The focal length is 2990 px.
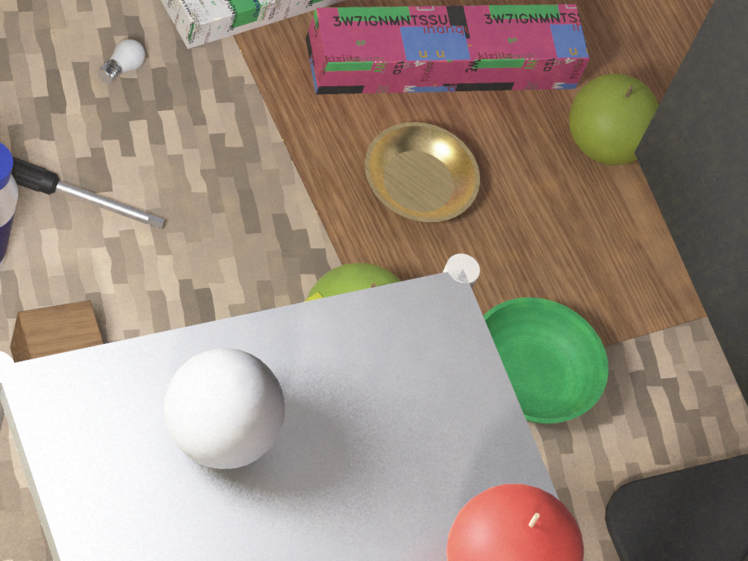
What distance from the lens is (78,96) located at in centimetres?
193.2

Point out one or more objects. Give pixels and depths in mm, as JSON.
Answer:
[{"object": "bowl", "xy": [422, 172], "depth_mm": 1953}, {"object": "box", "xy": [445, 48], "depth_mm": 1966}]

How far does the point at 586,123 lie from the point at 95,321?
14.48 inches

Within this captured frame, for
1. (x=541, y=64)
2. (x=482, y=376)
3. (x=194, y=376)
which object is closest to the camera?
(x=194, y=376)

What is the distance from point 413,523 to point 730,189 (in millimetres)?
421

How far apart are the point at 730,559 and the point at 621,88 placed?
0.32 m

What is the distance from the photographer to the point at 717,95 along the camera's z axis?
178.0cm

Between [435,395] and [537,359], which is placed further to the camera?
[537,359]

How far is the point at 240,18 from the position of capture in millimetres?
1966

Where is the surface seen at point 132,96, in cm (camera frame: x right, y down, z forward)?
(-15.7, -11.9, 194.1)

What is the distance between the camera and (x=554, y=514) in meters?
1.41

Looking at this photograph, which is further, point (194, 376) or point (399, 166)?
point (399, 166)

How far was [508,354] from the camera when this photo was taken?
1.90m

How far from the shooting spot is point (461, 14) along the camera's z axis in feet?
6.51

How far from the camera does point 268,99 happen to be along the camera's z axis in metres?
1.96

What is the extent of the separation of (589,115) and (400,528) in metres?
0.56

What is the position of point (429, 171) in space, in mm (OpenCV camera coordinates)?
(36, -71, 1955)

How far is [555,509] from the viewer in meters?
1.41
